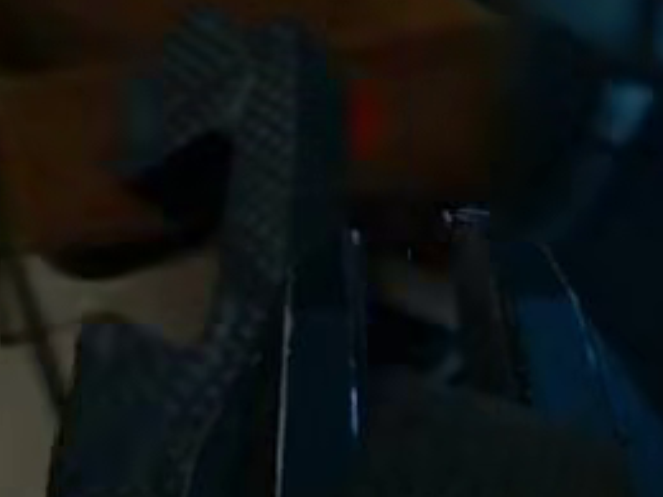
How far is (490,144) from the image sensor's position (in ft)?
2.969

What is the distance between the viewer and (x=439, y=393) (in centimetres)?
7.6

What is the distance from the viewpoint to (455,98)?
2.851 feet

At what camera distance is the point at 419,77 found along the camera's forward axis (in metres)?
0.852

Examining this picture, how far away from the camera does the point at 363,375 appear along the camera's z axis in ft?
0.257
